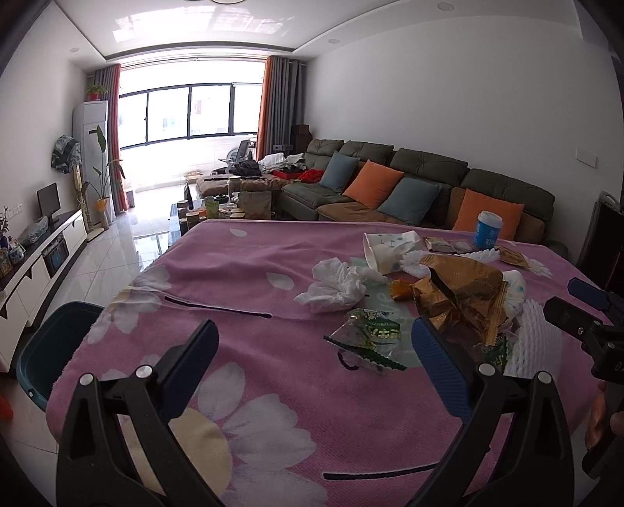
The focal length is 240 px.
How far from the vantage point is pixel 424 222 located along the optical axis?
59.13 inches

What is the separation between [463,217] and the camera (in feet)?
4.244

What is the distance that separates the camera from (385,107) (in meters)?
2.050

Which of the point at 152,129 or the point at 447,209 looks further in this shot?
the point at 152,129

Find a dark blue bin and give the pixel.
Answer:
[51, 343]

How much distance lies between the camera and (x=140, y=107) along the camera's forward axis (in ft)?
9.667

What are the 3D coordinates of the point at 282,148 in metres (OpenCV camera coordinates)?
(-0.503, -1.591, 3.451)

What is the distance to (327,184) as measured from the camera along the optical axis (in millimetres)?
2418

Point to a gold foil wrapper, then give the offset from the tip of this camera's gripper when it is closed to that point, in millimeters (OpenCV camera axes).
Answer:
(464, 296), offset (135, 7, 54)

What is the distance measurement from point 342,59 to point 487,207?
2.635 metres

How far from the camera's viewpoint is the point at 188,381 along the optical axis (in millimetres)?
67

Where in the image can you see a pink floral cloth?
(273, 253)

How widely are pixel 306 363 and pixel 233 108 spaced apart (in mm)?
5017

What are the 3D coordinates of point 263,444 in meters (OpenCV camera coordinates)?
(-0.030, 0.112, 0.103)

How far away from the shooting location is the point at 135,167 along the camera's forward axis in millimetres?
3402

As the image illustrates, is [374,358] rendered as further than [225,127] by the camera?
No

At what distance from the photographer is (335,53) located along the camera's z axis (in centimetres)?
244.5

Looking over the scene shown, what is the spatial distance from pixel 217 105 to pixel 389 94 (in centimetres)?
353.7

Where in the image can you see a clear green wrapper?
[371, 335]

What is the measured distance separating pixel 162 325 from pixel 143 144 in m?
4.898

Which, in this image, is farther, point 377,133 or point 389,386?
point 377,133

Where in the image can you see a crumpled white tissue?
(335,287)
